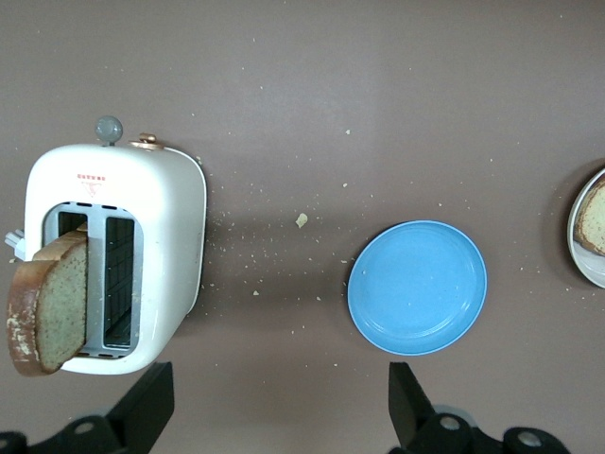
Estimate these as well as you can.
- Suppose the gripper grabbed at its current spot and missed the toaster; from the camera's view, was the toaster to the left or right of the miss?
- left
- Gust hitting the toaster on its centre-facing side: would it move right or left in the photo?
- left
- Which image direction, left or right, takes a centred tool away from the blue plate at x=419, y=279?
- left
